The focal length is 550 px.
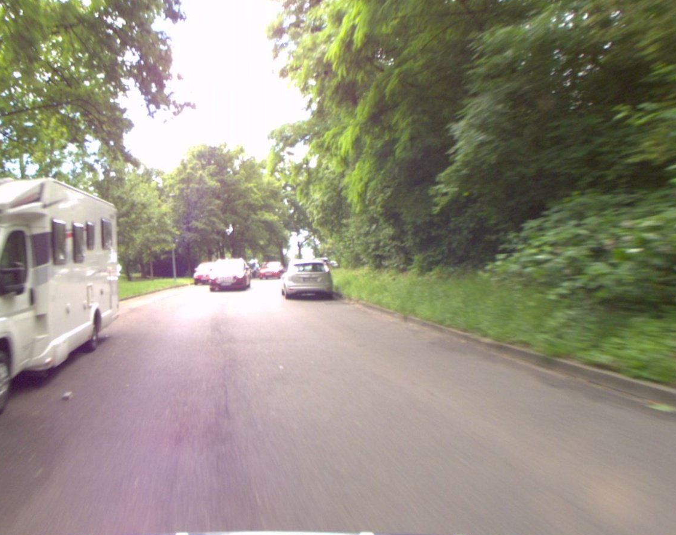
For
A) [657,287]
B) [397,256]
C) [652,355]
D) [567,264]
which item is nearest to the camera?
[652,355]

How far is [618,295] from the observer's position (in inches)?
314

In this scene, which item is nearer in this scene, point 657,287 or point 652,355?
point 652,355

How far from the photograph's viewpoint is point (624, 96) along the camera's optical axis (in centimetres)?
1205

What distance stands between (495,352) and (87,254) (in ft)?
21.6

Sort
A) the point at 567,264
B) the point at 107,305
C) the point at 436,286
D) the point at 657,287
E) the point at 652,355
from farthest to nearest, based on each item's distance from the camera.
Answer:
1. the point at 436,286
2. the point at 107,305
3. the point at 567,264
4. the point at 657,287
5. the point at 652,355

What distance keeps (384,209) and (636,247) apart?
10.4 metres

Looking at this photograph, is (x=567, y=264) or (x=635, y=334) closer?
(x=635, y=334)

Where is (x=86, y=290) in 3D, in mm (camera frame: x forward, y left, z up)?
(8220, 4128, -387)

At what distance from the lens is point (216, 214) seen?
44.8 meters

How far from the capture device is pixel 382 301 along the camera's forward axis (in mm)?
15569

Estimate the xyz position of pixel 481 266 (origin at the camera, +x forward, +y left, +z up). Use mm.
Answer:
(15580, -3331, 36)

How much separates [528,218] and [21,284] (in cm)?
1076

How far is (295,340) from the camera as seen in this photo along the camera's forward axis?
10.6 meters

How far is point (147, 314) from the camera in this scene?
16.3 meters

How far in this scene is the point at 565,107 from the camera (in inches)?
526

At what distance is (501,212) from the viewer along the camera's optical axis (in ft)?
43.3

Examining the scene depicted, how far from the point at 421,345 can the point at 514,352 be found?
6.35 feet

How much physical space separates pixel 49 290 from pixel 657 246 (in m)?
7.44

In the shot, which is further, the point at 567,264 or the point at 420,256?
the point at 420,256

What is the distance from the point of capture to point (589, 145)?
11.5 m

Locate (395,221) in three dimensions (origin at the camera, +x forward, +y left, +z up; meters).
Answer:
(19.64, -1.60, 1.53)

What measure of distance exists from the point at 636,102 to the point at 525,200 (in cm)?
250
